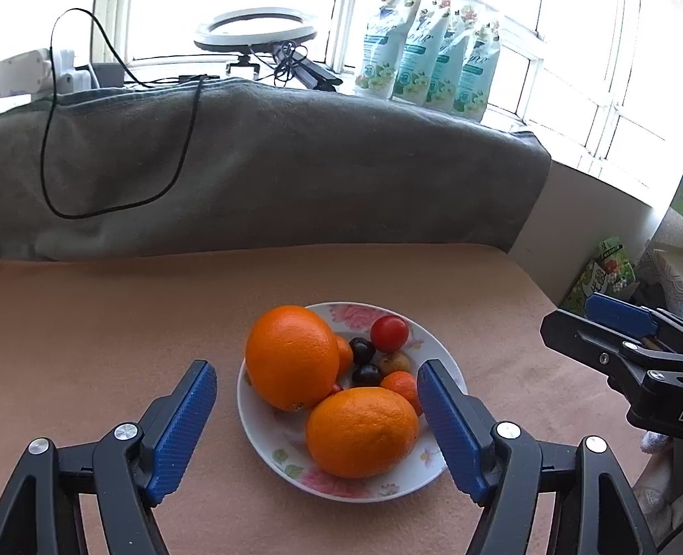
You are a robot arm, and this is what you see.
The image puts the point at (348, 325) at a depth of 29.9 cm.
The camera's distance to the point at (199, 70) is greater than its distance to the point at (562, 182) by 31.0 cm.
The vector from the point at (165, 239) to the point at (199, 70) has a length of 78.0 cm.
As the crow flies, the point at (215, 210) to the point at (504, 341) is 34.4 cm.
